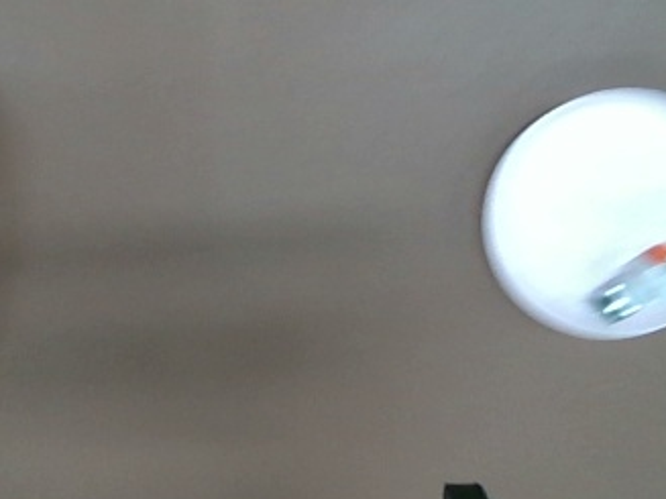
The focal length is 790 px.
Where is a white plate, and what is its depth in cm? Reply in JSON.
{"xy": [622, 172], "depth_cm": 59.0}
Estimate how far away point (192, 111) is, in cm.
64.4
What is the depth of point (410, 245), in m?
0.629
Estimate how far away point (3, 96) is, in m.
0.669
